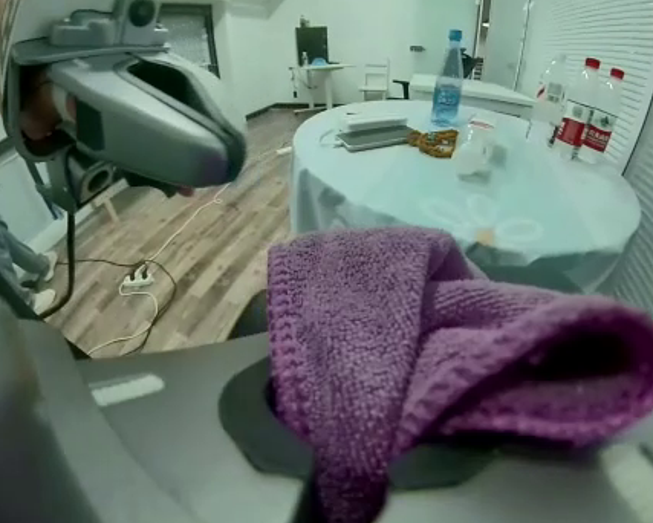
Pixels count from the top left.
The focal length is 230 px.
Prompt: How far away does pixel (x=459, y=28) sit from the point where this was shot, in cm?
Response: Close to 171cm.

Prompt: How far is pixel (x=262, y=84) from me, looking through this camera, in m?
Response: Estimated at 3.17m.

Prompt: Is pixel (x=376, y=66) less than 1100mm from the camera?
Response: No

